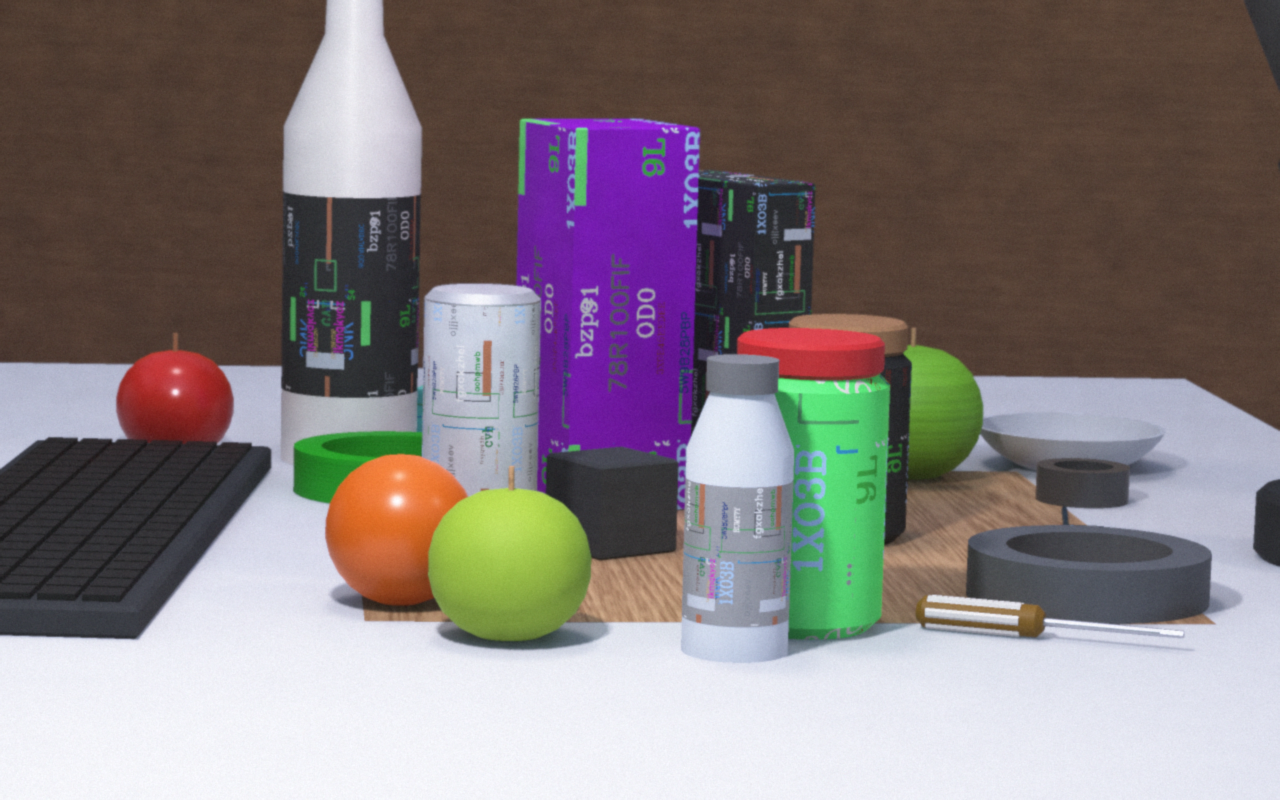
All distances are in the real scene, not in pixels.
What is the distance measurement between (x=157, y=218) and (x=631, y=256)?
3010 mm

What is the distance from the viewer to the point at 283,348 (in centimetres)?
183.7

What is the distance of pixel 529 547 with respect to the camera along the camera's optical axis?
4.491ft

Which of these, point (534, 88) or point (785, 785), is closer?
point (785, 785)

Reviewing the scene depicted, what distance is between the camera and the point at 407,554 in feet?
4.698

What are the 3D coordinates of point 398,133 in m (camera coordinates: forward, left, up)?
(1.806, 0.132, 0.145)

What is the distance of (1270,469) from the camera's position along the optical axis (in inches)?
75.11

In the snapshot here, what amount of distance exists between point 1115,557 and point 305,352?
1.628 ft

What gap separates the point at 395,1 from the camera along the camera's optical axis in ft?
14.774

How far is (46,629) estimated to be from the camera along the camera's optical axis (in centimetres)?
138.3

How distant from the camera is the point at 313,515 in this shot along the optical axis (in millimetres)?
1681

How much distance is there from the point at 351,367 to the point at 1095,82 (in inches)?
104.07

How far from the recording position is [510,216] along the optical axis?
4509 mm

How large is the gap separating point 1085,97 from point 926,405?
8.500ft

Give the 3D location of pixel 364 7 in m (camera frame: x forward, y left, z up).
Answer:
(1.809, 0.151, 0.214)

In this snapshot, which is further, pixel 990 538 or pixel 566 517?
pixel 990 538

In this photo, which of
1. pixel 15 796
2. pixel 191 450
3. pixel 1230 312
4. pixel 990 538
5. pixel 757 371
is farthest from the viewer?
pixel 1230 312
